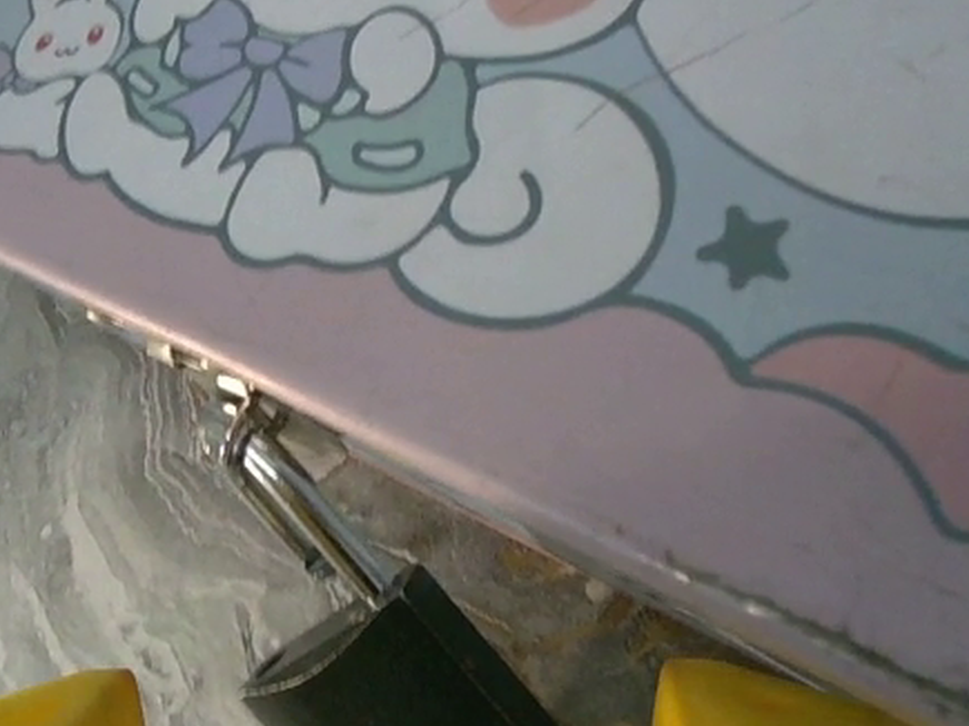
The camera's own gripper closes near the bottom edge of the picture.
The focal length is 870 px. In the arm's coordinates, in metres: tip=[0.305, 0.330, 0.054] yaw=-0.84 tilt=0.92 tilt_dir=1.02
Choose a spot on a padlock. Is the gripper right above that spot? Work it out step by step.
Padlock: pixel (393, 718)
Spot straight below the gripper: (400, 708)
Offset right in the picture ≈ -0.002 m
Offset up in the picture ≈ -0.001 m
Picture right, in the arm's axes = (cos(yaw), sin(yaw)) = (cos(-0.84), sin(-0.84)) = (0.667, -0.745)
Picture up, in the arm's axes = (-sin(yaw), cos(yaw)) = (0.745, 0.667)
Move = offset right × picture right + offset up × picture up = -0.002 × (0.667, -0.745) + (-0.001) × (0.745, 0.667) = (-0.002, 0.001) m
Target = tip + move = (0.305, 0.330) + (-0.002, 0.001) = (0.303, 0.331) m
Distance to move = √((-0.002)² + 0.001²) = 0.002 m
Lined up (within 0.02 m)? 0.002 < 0.02, so yes
